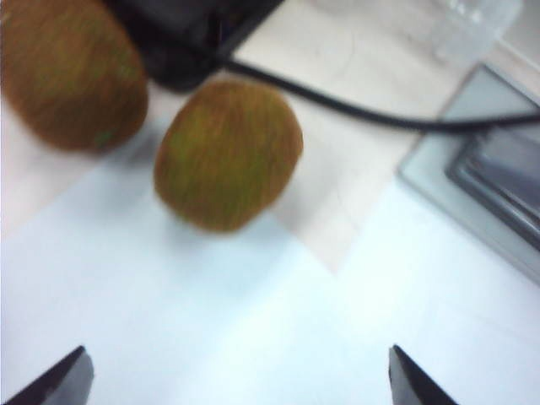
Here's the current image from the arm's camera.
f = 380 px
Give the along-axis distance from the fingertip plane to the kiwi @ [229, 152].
Roughly 7.2cm.
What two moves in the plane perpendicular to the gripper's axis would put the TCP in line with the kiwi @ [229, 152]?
Left by 1.0cm, up by 2.1cm.
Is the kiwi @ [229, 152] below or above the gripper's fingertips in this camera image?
Above.
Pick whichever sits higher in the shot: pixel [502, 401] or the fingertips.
The fingertips.
